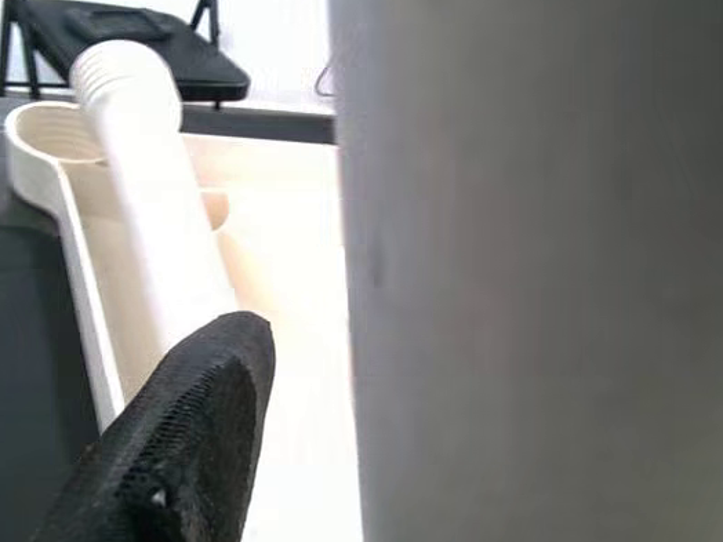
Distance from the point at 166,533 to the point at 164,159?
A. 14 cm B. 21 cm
B
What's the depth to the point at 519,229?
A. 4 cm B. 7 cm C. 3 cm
B
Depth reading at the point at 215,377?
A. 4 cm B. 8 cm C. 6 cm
B
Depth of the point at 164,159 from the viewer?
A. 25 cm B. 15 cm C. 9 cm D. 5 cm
A
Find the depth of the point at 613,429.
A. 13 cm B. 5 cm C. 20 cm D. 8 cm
B
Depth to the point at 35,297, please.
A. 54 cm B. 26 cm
B
